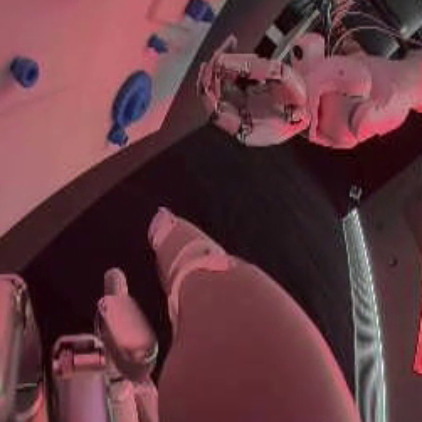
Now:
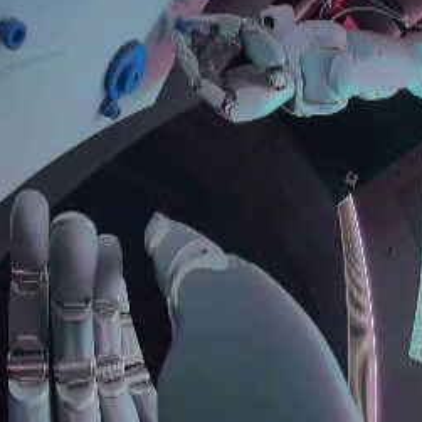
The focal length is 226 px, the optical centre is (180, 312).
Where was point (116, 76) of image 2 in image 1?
[124, 105]
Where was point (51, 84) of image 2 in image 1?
[64, 115]
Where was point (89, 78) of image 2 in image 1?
[99, 108]
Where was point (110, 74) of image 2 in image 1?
[117, 104]
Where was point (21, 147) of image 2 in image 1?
[35, 173]
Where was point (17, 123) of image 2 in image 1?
[32, 151]
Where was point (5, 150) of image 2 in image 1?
[21, 176]
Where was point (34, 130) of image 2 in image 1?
[48, 157]
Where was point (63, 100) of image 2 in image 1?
[74, 129]
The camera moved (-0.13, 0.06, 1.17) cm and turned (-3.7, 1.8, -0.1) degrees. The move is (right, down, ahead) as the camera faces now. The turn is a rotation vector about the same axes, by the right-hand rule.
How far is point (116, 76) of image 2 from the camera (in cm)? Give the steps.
Same point in image 1: (124, 105)
Lens distortion: too large to triangulate
Depth ≈ 18.5 cm
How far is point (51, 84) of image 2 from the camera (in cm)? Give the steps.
Same point in image 1: (64, 115)
Lens distortion: too large to triangulate
Depth ≈ 13.0 cm
